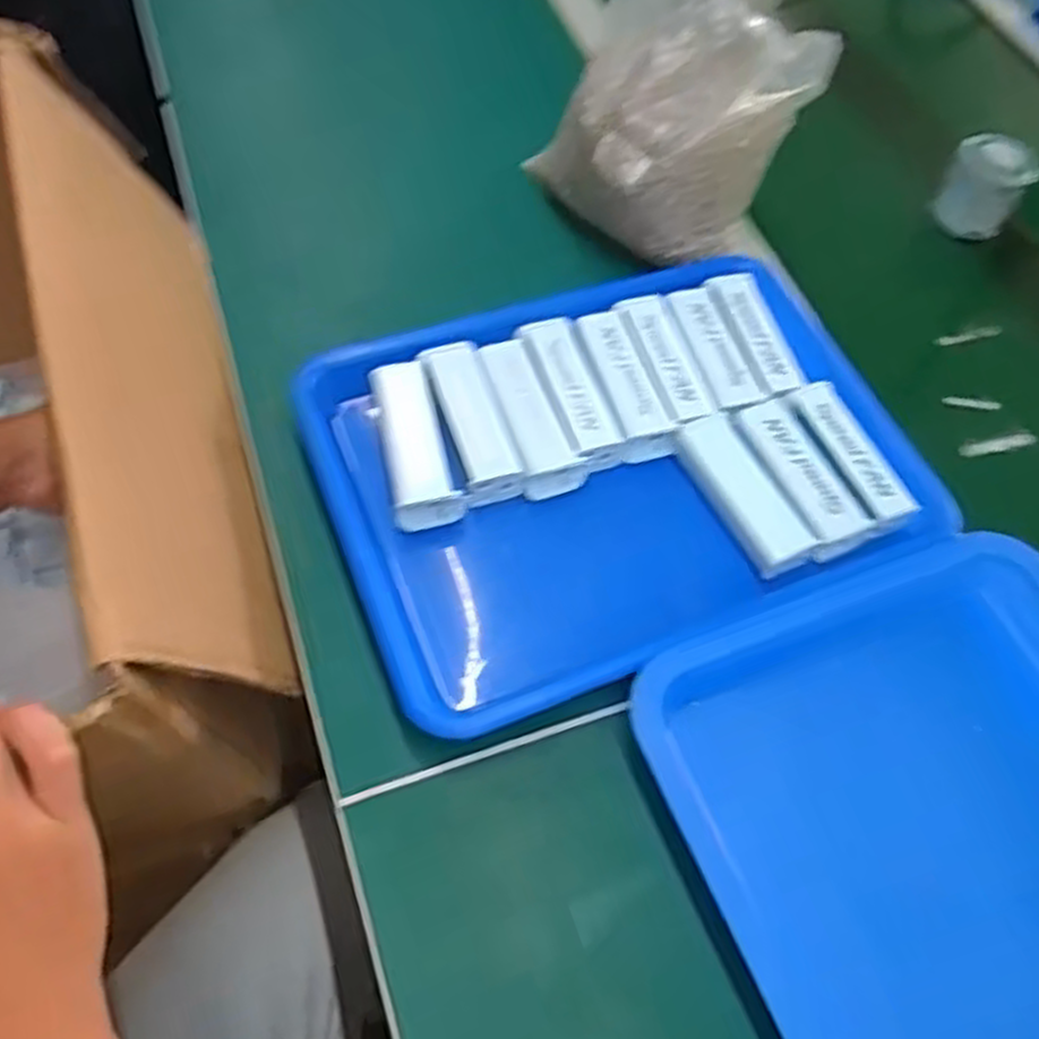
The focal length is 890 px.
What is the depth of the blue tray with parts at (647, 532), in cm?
53.4
